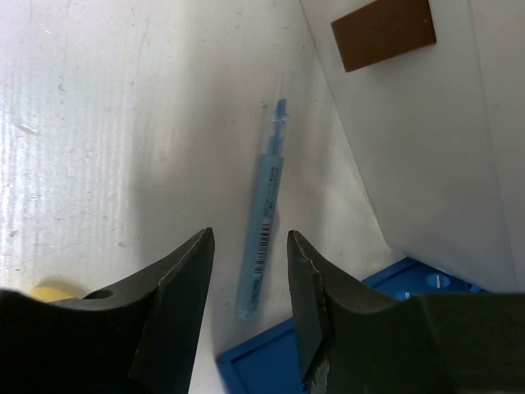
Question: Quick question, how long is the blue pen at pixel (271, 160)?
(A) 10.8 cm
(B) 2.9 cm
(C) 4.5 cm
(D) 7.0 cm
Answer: A

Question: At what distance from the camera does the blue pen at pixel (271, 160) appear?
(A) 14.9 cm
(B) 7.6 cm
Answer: A

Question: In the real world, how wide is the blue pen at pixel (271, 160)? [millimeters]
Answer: 11 mm

